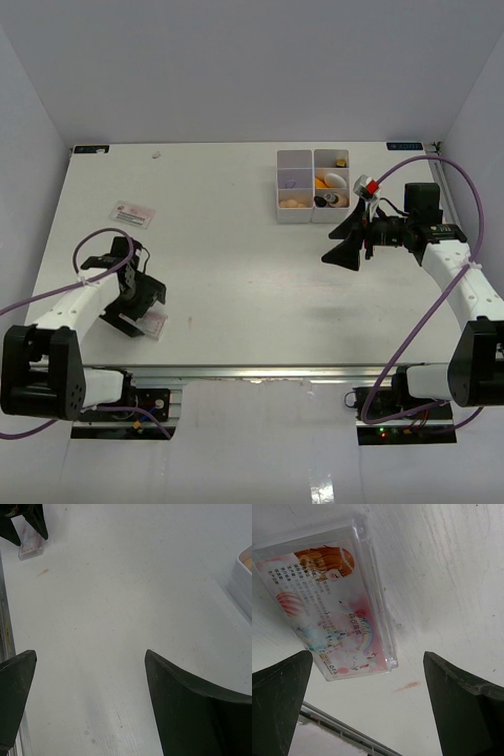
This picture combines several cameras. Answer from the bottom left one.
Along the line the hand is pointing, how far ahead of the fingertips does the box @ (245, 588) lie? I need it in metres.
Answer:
0.133 metres.
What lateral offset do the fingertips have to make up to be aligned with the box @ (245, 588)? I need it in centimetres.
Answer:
Right: 19.8 centimetres.
